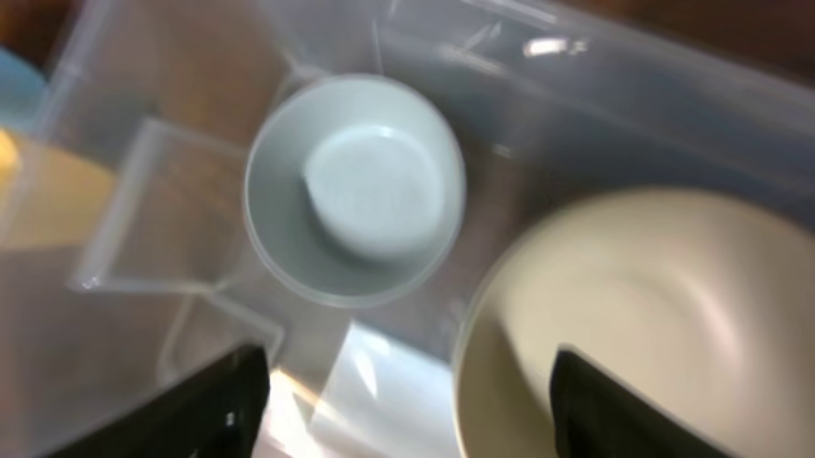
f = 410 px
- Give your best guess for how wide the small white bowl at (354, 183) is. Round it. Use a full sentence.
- Edge to edge, the small white bowl at (354, 183) spans 0.12 m.
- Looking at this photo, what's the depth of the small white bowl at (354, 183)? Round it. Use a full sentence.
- The distance between the lens and the small white bowl at (354, 183) is 0.28 m.
